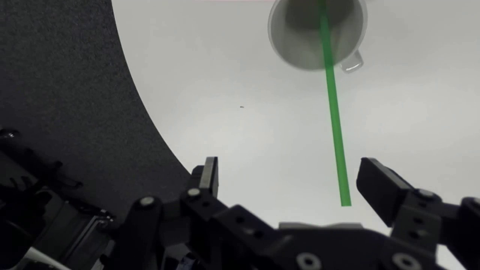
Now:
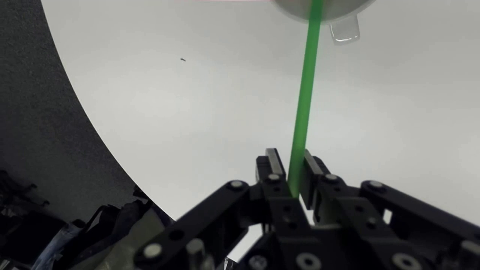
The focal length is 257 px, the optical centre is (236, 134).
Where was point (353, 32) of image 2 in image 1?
[357, 61]
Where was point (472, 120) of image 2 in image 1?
out of view
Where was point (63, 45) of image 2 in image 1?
[159, 121]
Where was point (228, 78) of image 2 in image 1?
[280, 110]
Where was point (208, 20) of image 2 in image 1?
[252, 75]
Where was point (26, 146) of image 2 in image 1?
[134, 201]
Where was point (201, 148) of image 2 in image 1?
[275, 168]
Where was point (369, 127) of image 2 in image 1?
[414, 113]
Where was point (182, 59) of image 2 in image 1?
[241, 106]
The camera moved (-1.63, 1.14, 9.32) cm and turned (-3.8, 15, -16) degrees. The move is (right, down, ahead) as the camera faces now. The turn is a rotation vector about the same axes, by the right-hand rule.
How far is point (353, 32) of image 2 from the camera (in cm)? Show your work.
Match in image 1: (357, 61)
Lens distortion: small
Without the rotation = (357, 61) rotated by (3.8, -15, 16) degrees = (300, 75)
Parallax in x = 300 - 353 = -53 px
Pixels from centre = 300 - 236 = 64 px
Depth = (focal length * move right - pixels from centre * move ahead) / parallax = (257 * (-1.63) - 64 * 9.32) / (-53) = (-418.91 - 596.48) / (-53) = -1015.39 / (-53) = 19.2 cm
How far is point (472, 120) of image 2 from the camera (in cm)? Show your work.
Match in image 1: out of view, so can't triangulate
Estimated depth ≈ 29.2 cm
